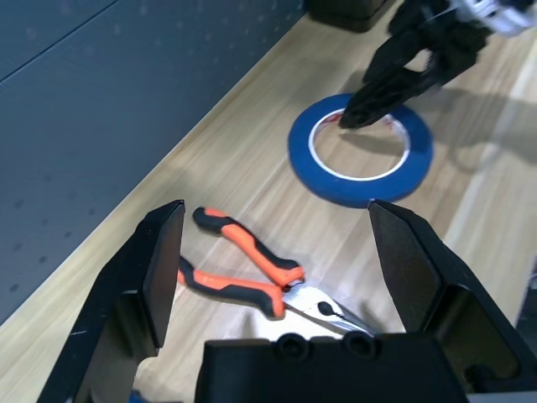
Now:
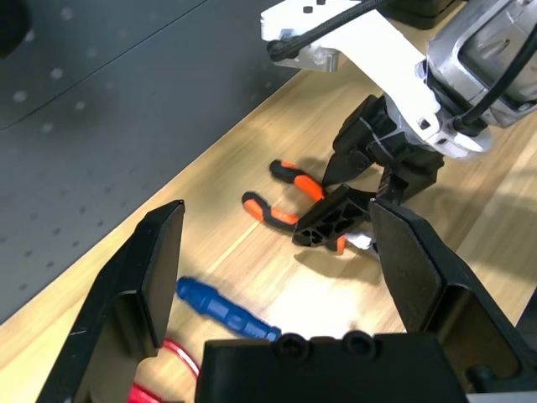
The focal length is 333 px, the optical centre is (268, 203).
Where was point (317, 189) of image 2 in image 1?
[245, 239]
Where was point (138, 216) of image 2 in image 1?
[39, 296]
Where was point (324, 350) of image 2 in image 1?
on the gripper
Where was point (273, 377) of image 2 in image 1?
on the gripper
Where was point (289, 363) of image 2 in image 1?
on the gripper
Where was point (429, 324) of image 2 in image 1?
on the gripper
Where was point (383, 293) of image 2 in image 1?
hidden
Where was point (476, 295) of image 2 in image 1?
on the gripper
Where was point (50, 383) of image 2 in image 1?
on the gripper
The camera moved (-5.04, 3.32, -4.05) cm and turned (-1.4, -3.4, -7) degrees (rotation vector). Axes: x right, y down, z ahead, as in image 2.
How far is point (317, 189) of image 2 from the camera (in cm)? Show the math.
In image 1: (245, 239)
Lens distortion: small
Without the rotation = (245, 239) rotated by (1.4, 3.4, 7) degrees = (261, 229)
Parallax in x = 261 − 317 = -56 px
Pixels from centre = 261 − 268 = -7 px
Depth = (focal length × move right − pixels from centre × move ahead) ÷ parallax = (333 × (-5.04) − (-7) × (-4.05)) ÷ (-56) = (-1678.32 − 28.35) ÷ (-56) = -1706.67 ÷ (-56) = 30.5 cm
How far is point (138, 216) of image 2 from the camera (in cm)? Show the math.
In image 1: (39, 296)
Lens distortion: small
Without the rotation = (39, 296) rotated by (1.4, 3.4, 7) degrees = (60, 258)
Parallax in x = 60 − 138 = -78 px
Pixels from centre = 60 − 268 = -208 px
Depth = (focal length × move right − pixels from centre × move ahead) ÷ parallax = (333 × (-5.04) − (-208) × (-4.05)) ÷ (-78) = (-1678.32 − 842.4) ÷ (-78) = -2520.72 ÷ (-78) = 32.3 cm
